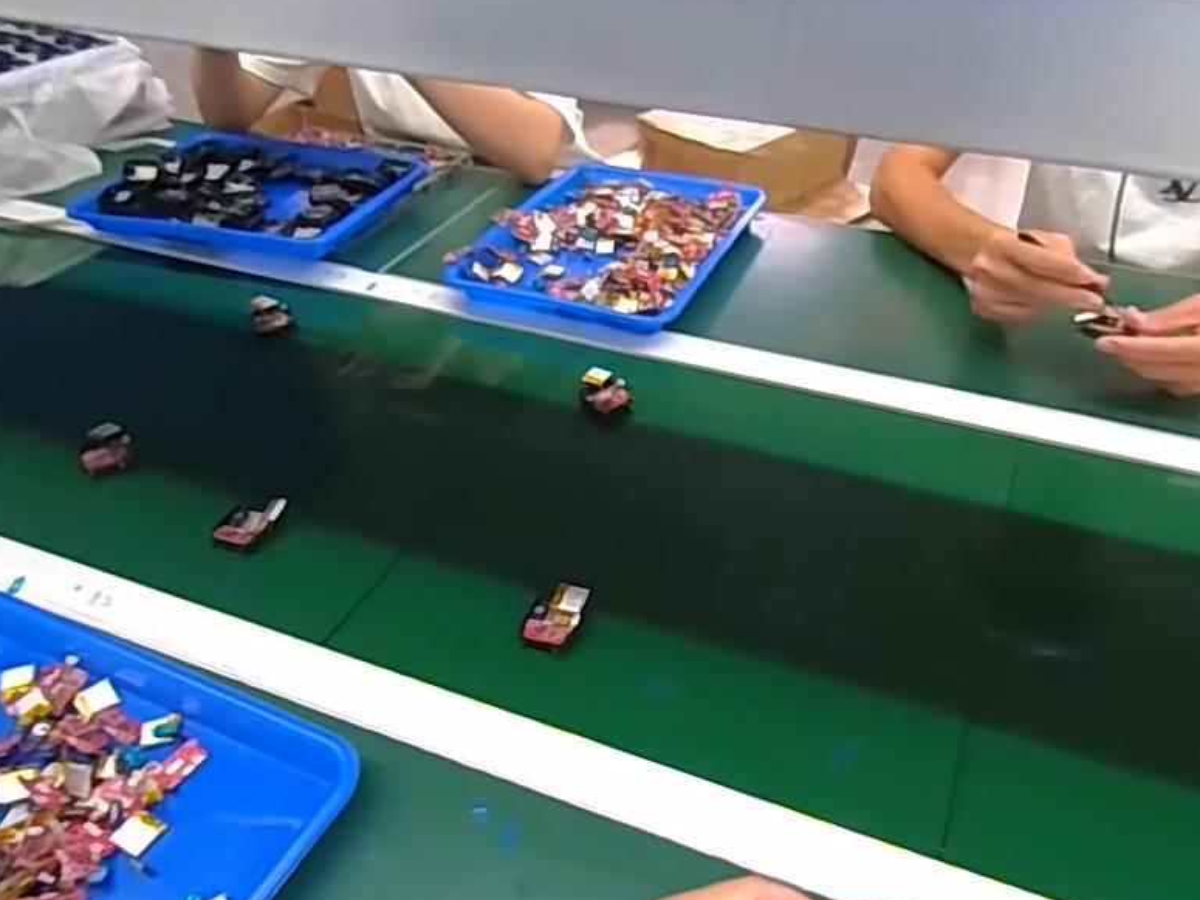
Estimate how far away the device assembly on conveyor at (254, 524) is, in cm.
66.0
